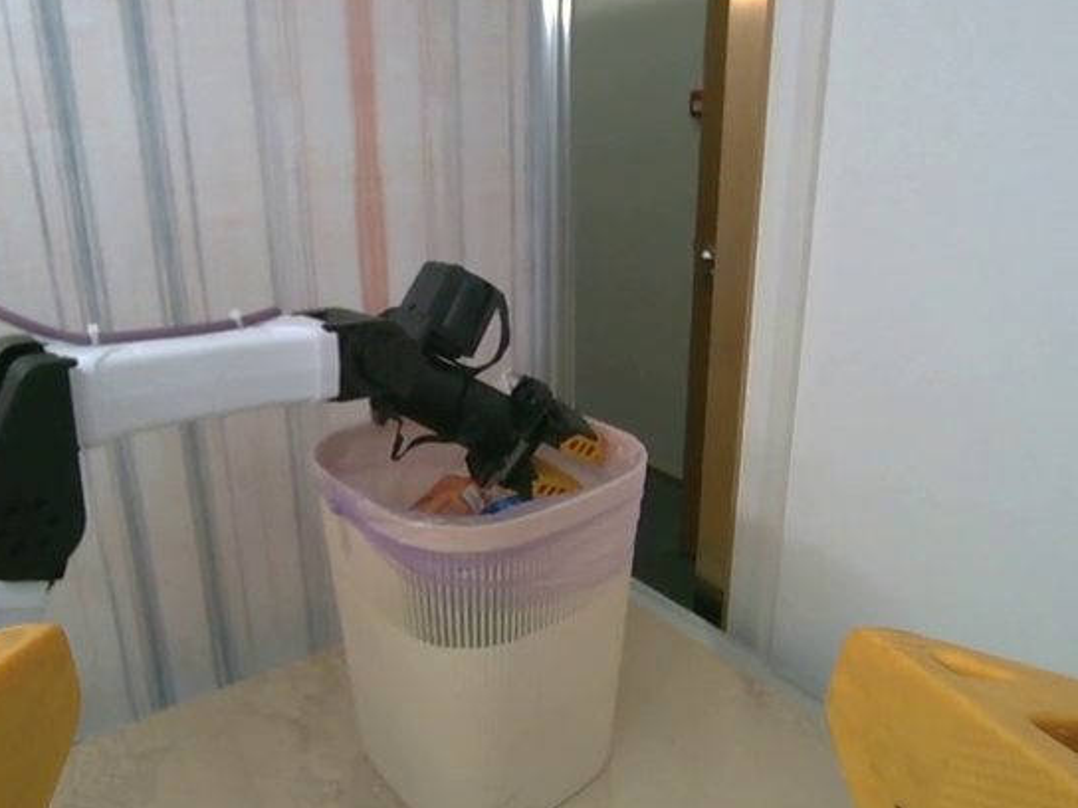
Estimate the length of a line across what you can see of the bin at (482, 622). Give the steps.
Actual span ≈ 23.3 cm
Opposite edges: (345, 634), (622, 632)
Span in the image = √((622 - 345)² + (634 - 632)²) = 277 px
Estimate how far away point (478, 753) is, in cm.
60.1
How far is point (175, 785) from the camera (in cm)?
70.7
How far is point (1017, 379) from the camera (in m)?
0.64
